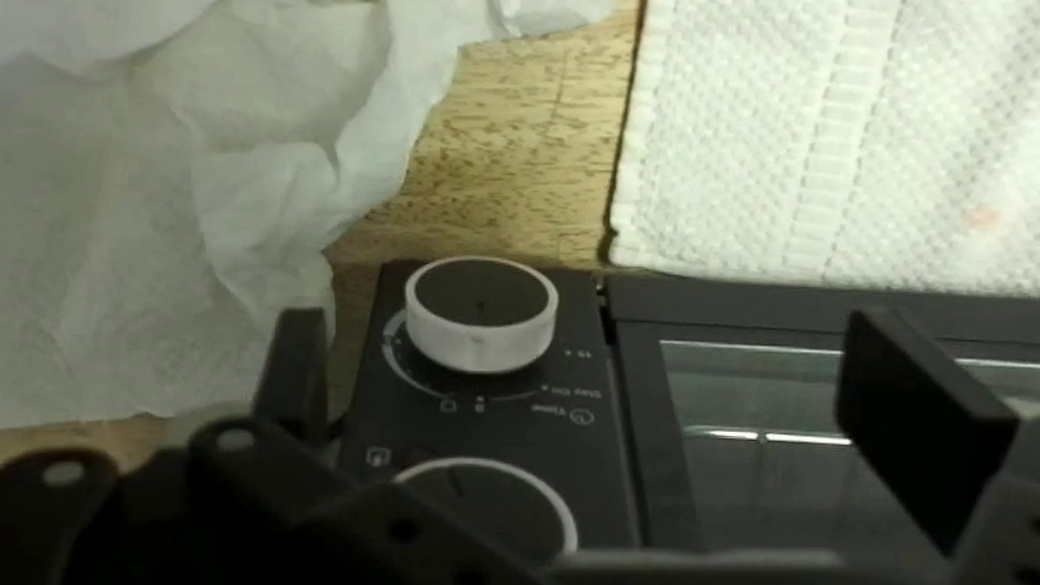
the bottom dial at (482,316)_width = 41 mm
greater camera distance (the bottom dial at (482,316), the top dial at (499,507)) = the bottom dial
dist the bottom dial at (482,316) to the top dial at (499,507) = 70 mm
